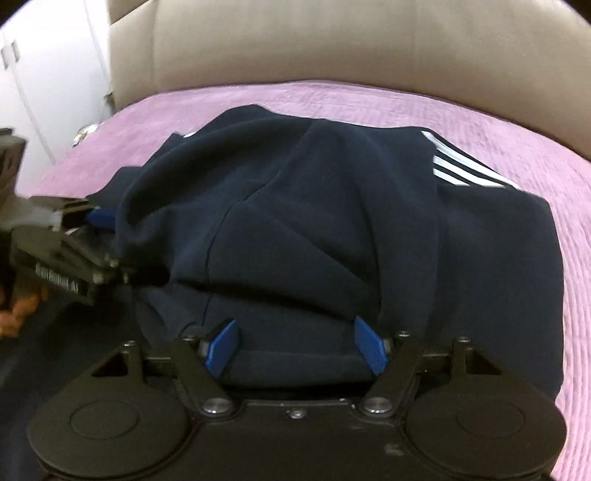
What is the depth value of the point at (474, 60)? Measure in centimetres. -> 35.5 cm
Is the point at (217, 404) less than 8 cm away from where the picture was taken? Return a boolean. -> True
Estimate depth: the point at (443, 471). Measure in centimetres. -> 3.3 cm
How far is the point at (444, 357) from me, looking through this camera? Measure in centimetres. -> 8.0 cm
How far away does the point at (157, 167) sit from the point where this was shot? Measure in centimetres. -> 16.1 cm
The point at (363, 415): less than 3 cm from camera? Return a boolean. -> False
